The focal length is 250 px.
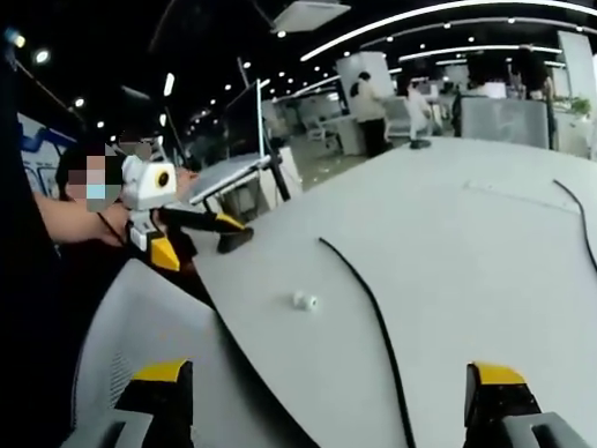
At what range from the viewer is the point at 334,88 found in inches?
193.36

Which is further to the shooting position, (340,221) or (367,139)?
(367,139)

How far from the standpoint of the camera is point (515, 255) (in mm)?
249

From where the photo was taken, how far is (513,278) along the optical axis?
8.65 inches

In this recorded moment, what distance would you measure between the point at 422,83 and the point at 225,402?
3849 millimetres

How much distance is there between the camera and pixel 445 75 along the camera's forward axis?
3351 millimetres

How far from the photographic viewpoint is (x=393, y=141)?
2.809m

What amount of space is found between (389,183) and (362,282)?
1.319ft

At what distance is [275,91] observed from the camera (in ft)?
15.930

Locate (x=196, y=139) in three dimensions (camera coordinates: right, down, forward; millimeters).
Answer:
(-2065, -1740, 4448)

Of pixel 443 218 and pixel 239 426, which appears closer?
pixel 239 426

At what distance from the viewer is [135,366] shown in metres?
0.178

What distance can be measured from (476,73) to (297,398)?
3583mm

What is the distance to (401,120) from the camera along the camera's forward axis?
253.9 cm

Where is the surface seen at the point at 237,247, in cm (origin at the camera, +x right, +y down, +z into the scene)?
(-14.7, 5.5, 57.2)

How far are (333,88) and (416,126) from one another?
3165mm

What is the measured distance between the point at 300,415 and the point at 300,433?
0.021m

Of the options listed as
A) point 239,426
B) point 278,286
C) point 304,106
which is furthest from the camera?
point 304,106

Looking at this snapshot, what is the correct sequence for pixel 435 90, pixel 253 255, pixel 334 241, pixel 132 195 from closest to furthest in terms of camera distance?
pixel 132 195 < pixel 334 241 < pixel 253 255 < pixel 435 90

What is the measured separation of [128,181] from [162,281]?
164mm

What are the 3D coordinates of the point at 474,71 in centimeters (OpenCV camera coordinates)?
(216.4, -207.8, 207.7)

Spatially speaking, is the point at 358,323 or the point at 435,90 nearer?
the point at 358,323

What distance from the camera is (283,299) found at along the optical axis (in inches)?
13.83
